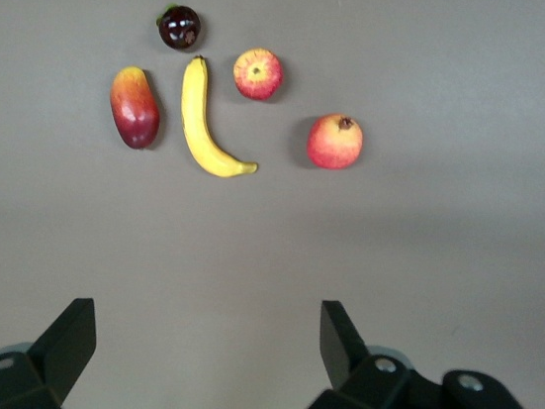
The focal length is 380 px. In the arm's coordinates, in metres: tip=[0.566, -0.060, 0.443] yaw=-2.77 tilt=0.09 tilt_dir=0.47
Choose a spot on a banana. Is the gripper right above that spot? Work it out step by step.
Banana: at (207, 153)
Going straight down, the gripper lands at: (252, 187)
Offset right in the image ≈ -0.065 m
Offset up in the image ≈ 0.056 m
Image right, in the arm's axes = (cos(yaw), sin(yaw)) = (cos(-2.77), sin(-2.77)) = (-0.932, -0.363)
Image up, in the arm's axes = (-sin(yaw), cos(yaw)) = (0.363, -0.932)
Move = offset right × image right + offset up × image up = -0.065 × (-0.932, -0.363) + 0.056 × (0.363, -0.932) = (0.081, -0.029) m
Target = tip + move = (0.566, -0.060) + (0.081, -0.029) = (0.647, -0.089) m
Distance to move = √(0.081² + (-0.029)²) = 0.086 m
Lined up (within 0.02 m)? 0.086 ≥ 0.02, so no
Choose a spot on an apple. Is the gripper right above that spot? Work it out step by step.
Apple: at (334, 137)
Going straight down, the gripper lands at: (252, 187)
Offset right in the image ≈ 0.115 m
Offset up in the image ≈ 0.077 m
Image right, in the arm's axes = (cos(yaw), sin(yaw)) = (cos(-2.77), sin(-2.77)) = (-0.932, -0.363)
Image up, in the arm's axes = (-sin(yaw), cos(yaw)) = (0.363, -0.932)
Move = offset right × image right + offset up × image up = 0.115 × (-0.932, -0.363) + 0.077 × (0.363, -0.932) = (-0.079, -0.114) m
Target = tip + move = (0.566, -0.060) + (-0.079, -0.114) = (0.487, -0.174) m
Distance to move = √((-0.079)² + (-0.114)²) = 0.139 m
Lined up (within 0.02 m)? 0.139 ≥ 0.02, so no
